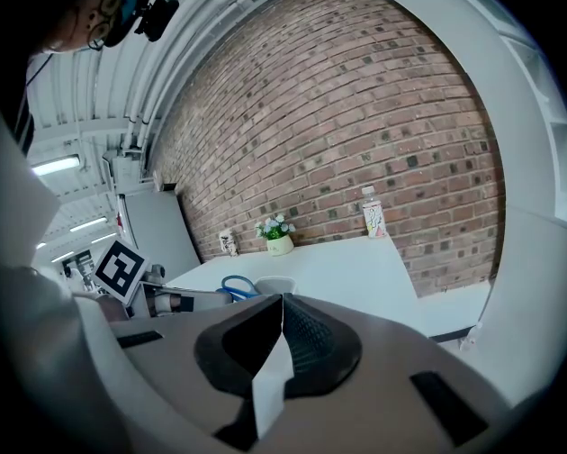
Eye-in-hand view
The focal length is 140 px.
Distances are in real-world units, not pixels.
The distance from the point at x=187, y=221 to the point at x=272, y=187 is 112.7 cm.
From the lens, the point at x=187, y=221 is about 125.6 cm away.
Going straight from the point at x=344, y=224 to the point at x=353, y=243 covers 10.7 cm.
